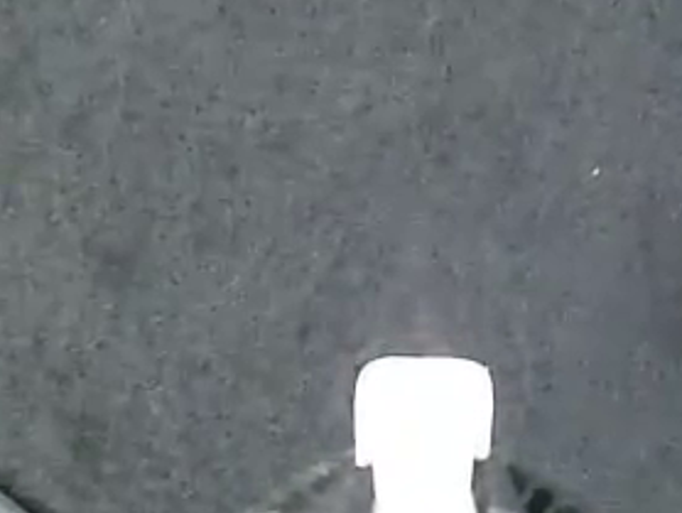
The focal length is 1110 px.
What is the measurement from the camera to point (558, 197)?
0.19 meters

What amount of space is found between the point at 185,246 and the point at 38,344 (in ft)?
0.10

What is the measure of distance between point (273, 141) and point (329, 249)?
0.068 ft

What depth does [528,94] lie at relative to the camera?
0.19 meters

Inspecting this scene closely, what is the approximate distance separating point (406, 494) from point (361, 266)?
7.9cm

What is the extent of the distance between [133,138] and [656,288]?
9.4 cm

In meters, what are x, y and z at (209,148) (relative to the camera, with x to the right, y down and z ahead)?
(-0.022, -0.018, 0.198)

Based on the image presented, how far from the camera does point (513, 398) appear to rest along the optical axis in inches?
7.64

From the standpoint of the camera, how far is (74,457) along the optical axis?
0.20 meters

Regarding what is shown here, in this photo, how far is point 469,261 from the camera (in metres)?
0.20

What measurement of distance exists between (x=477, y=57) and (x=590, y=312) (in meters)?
0.05

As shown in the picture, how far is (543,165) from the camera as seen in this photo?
19.3 centimetres

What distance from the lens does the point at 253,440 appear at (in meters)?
0.20

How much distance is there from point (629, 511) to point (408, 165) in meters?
0.07

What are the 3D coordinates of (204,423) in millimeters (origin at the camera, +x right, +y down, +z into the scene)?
(-24, 30, 200)

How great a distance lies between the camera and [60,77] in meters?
0.20

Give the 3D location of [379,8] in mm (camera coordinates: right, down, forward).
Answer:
(7, -42, 195)

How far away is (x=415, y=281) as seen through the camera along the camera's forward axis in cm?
19.6
